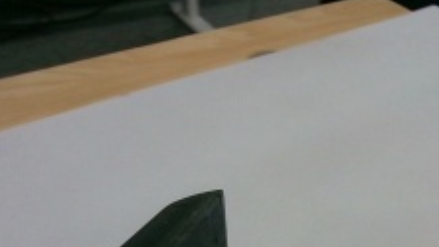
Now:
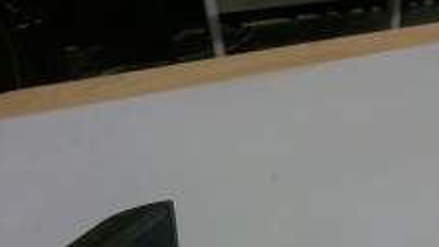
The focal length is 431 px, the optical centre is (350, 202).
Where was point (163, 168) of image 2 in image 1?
out of view
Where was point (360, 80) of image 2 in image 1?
[24, 171]
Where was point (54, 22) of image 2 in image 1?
out of view
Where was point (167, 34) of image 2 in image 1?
out of view
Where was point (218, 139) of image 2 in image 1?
out of view
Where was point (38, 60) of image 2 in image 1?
out of view
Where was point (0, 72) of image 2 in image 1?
out of view
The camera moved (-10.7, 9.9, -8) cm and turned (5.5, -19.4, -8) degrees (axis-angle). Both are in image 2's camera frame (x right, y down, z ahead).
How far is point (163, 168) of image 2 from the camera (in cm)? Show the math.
Same point in image 1: out of view, so can't triangulate
Estimated depth ≈ 28.7 cm
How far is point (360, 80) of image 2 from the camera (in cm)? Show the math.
Same point in image 1: (24, 171)
Lens distortion: small
With the camera's turn undone = (24, 171) rotated by (-5.5, 19.4, 8) degrees = (217, 186)
Parallax in x = 217 - 360 = -143 px
Pixels from centre = 217 - 350 = -133 px
Depth = (focal length * move right - pixels from centre * move ahead) / parallax = (431 * (-10.7) - (-133) * (-8)) / (-143) = (-4611.7 - 1064) / (-143) = -5675.7 / (-143) = 39.7 cm
